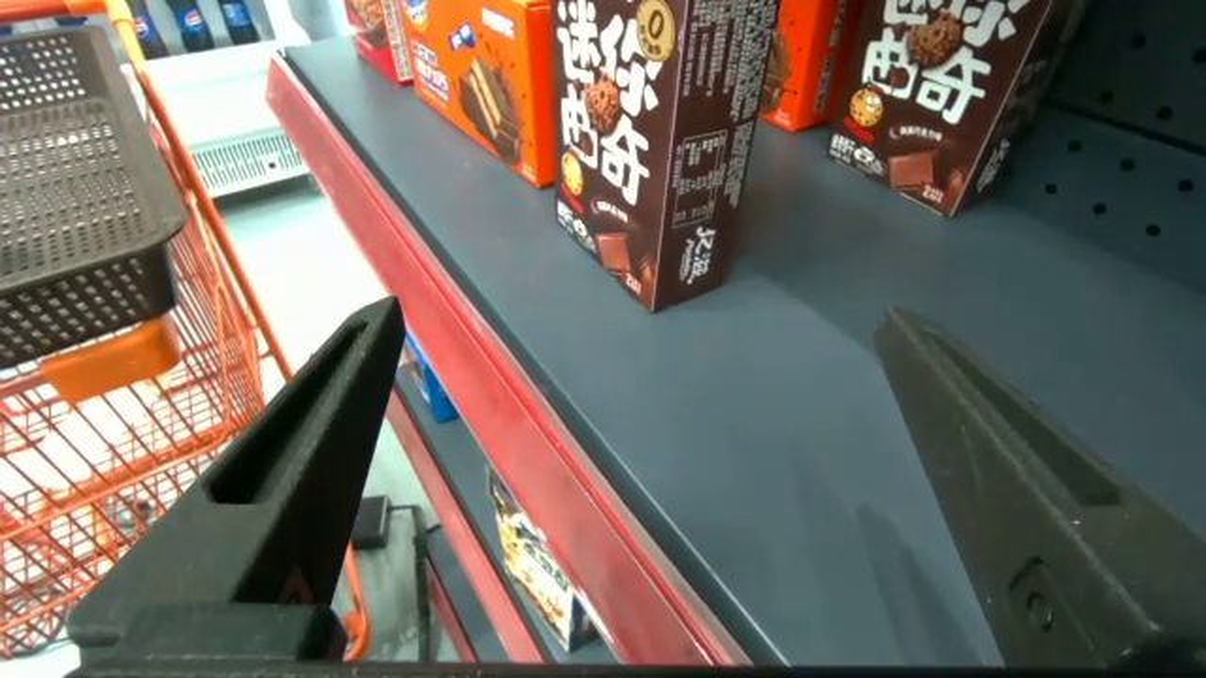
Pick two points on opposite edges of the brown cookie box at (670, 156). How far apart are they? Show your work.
True size ≈ 10.1 cm
Edge pixels: (556, 156), (749, 156)
Size in pixels = 749 - 556 = 193 px
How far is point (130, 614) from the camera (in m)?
0.063
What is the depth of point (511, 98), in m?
0.364
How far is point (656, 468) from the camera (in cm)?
23.9
